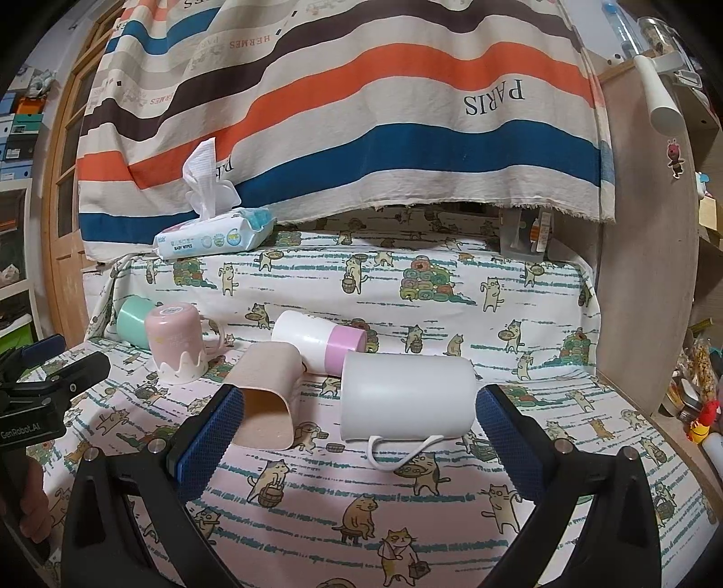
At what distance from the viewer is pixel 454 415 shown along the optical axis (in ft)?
0.667

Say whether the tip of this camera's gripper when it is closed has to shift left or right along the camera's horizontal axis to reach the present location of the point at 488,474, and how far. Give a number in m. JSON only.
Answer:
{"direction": "right", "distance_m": 0.106}

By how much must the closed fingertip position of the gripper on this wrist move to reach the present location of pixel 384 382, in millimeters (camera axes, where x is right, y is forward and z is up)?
(17, 82, -24)

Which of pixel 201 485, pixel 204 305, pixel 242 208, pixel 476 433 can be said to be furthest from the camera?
pixel 242 208

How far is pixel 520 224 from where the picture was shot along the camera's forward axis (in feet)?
1.114

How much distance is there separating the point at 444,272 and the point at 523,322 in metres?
0.153

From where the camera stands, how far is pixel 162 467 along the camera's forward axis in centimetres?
5.3

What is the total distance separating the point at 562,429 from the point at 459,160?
0.379 m

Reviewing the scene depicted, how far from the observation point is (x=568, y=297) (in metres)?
0.361

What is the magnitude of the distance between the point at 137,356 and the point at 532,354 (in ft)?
2.169

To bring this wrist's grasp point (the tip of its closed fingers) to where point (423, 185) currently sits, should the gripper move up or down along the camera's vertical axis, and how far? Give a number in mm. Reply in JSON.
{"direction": "up", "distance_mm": 192}

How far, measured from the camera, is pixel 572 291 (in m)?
0.358

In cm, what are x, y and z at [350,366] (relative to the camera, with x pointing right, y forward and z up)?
(-0.9, 21.9, -4.9)

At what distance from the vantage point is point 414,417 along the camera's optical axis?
0.205 m

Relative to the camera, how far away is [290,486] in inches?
7.06

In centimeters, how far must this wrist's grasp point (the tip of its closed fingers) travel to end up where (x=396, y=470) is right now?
12.5

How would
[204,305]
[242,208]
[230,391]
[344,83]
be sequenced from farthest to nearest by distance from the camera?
1. [242,208]
2. [204,305]
3. [344,83]
4. [230,391]

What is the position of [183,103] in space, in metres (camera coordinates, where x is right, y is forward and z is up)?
(-0.330, 0.329, 0.374)

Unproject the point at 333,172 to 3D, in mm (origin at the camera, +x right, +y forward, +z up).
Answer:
(-44, 394, 206)

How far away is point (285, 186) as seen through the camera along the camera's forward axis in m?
0.425

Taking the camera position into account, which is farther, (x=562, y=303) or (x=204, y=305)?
(x=204, y=305)

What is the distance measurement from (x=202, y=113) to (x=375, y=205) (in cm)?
38.3

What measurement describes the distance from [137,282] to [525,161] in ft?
2.271

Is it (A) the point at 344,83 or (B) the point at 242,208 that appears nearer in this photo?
(A) the point at 344,83

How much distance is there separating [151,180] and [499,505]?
0.702 metres

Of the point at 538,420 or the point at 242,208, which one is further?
the point at 242,208

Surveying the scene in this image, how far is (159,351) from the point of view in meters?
0.283
